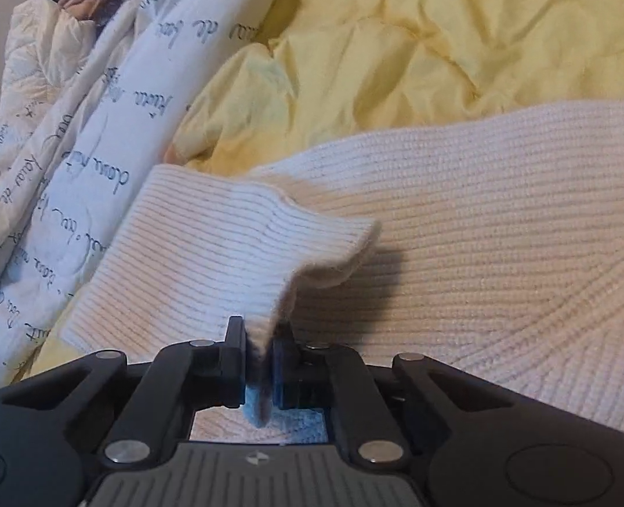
**Question:** Relative to the camera, is point (397, 26) nearer than point (589, 0)? Answer yes or no.
**Answer:** no

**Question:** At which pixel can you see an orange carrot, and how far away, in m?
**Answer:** I don't see the orange carrot anywhere in the frame.

**Question:** How far are point (557, 206) and point (173, 152) from each other? Roughly is fine.
**Answer:** approx. 0.27 m

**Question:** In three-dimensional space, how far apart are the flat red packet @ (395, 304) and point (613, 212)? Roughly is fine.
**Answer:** I can't spot any flat red packet.

